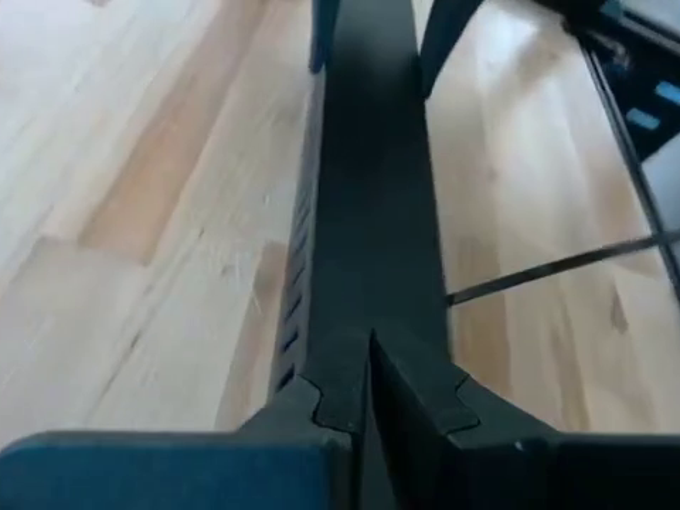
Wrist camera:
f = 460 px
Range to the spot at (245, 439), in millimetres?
It's 35 millimetres away.
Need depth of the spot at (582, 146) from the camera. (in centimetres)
I'd say 39.4 centimetres.
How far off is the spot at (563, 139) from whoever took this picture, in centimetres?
Estimated at 38.9 centimetres.
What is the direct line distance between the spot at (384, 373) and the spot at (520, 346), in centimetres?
About 18.0 centimetres, straight-line.
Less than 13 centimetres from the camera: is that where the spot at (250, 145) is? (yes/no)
no
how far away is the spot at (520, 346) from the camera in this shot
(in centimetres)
Maybe 24.4 centimetres.
